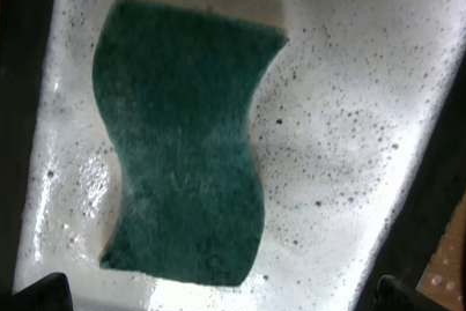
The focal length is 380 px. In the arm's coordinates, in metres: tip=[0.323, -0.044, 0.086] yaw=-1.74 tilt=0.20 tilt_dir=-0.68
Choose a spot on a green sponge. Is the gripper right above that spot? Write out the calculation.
Green sponge: pixel (186, 152)
Spot straight below the gripper: (203, 183)
Offset right in the picture ≈ -0.008 m
Offset up in the picture ≈ 0.015 m
Picture right, in the arm's axes = (cos(yaw), sin(yaw)) = (cos(-1.74), sin(-1.74)) = (-0.168, -0.986)
Picture up, in the arm's axes = (-sin(yaw), cos(yaw)) = (0.986, -0.168)
Move = offset right * picture right + offset up * picture up = -0.008 * (-0.168, -0.986) + 0.015 * (0.986, -0.168) = (0.016, 0.005) m
Goal = tip + move = (0.323, -0.044) + (0.016, 0.005) = (0.339, -0.039) m
Distance to move = sqrt(0.016^2 + 0.005^2) = 0.017 m
Lined up (within 0.02 m)? 0.017 < 0.02, so yes
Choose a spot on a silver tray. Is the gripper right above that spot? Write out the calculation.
Silver tray: pixel (359, 127)
Spot straight below the gripper: (203, 183)
Offset right in the picture ≈ 0.073 m
Offset up in the picture ≈ 0.026 m
Picture right, in the arm's axes = (cos(yaw), sin(yaw)) = (cos(-1.74), sin(-1.74)) = (-0.168, -0.986)
Picture up, in the arm's axes = (-sin(yaw), cos(yaw)) = (0.986, -0.168)
Move = offset right * picture right + offset up * picture up = 0.073 * (-0.168, -0.986) + 0.026 * (0.986, -0.168) = (0.013, -0.076) m
Goal = tip + move = (0.323, -0.044) + (0.013, -0.076) = (0.336, -0.120) m
Distance to move = sqrt(0.013^2 + (-0.076)^2) = 0.077 m
Lined up (within 0.02 m)? 0.077 >= 0.02, so no
